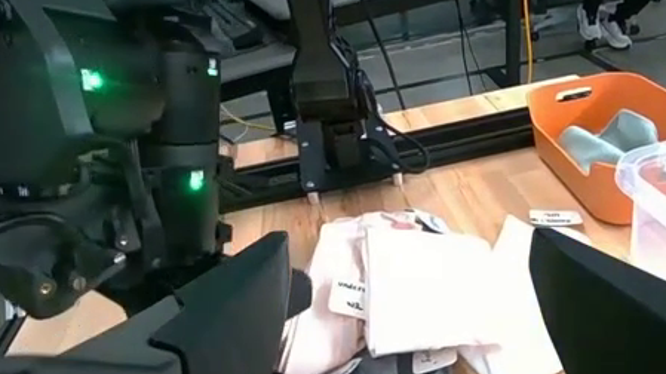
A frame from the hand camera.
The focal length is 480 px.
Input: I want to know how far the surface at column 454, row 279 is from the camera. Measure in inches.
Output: Roughly 16.7 in from the viewpoint.
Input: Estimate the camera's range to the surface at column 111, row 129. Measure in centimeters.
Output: 19.5 cm or so.
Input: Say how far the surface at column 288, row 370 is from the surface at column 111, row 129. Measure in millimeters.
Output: approx 249 mm
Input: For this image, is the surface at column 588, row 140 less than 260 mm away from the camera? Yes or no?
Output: No
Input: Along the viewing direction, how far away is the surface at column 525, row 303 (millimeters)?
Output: About 399 mm.
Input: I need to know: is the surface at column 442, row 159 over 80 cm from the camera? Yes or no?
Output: No
